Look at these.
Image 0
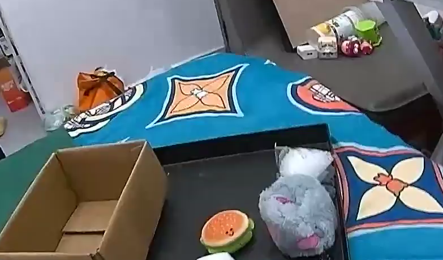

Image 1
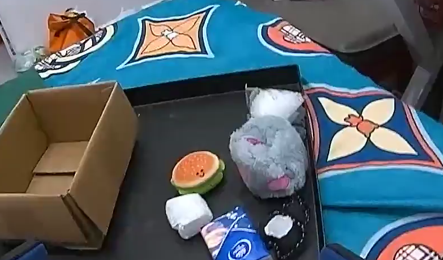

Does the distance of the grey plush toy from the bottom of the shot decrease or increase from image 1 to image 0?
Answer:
decrease
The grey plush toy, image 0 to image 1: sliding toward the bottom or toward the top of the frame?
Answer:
toward the top
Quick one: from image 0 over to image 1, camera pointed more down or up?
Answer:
down
